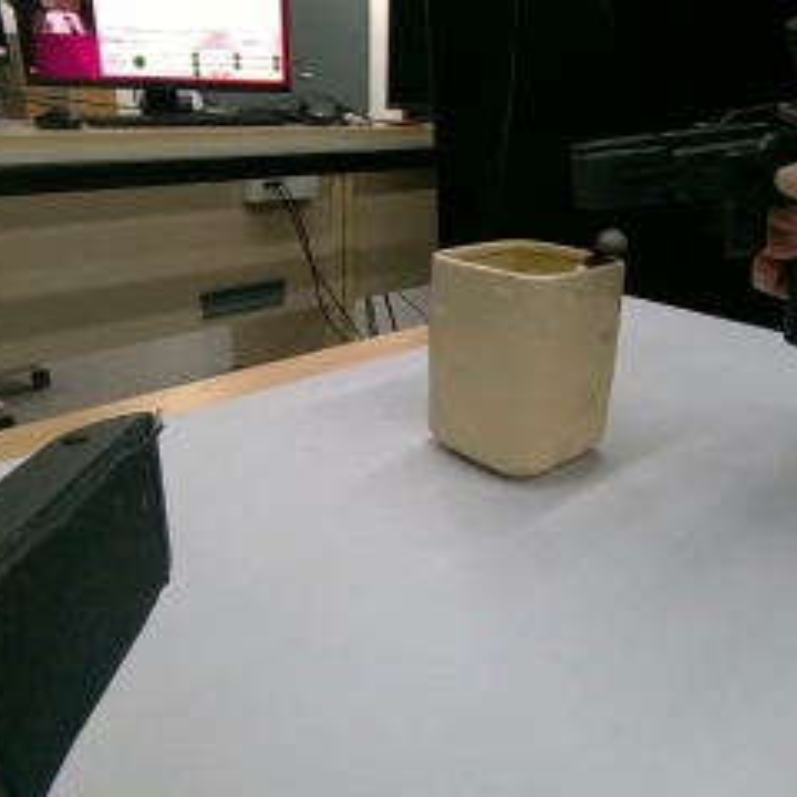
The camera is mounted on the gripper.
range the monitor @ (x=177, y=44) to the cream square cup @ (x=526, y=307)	163.7 cm
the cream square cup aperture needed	9.6 cm
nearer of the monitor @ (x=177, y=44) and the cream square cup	the cream square cup
